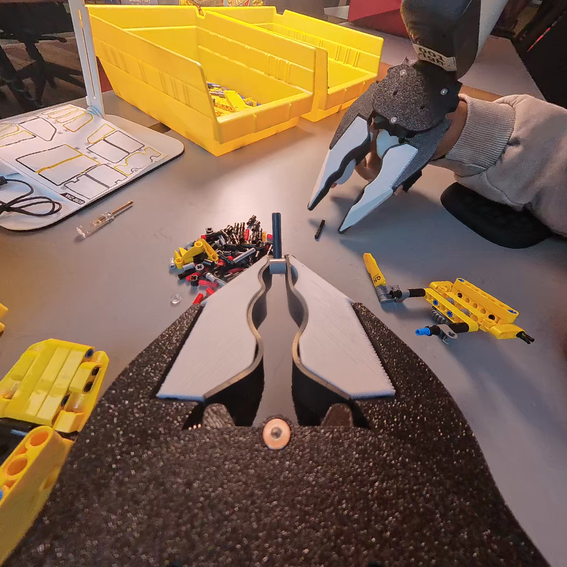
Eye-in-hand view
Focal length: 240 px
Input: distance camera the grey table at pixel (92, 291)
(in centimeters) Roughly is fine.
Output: About 20 centimeters
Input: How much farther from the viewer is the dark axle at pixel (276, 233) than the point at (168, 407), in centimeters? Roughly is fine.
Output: About 6 centimeters
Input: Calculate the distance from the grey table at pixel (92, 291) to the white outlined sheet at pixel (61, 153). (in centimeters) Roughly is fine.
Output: About 20 centimeters
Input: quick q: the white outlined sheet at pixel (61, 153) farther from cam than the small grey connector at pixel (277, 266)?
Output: Yep
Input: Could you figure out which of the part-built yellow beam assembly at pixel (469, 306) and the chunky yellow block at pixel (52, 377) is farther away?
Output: The part-built yellow beam assembly
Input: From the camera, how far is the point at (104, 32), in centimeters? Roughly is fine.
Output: About 32 centimeters
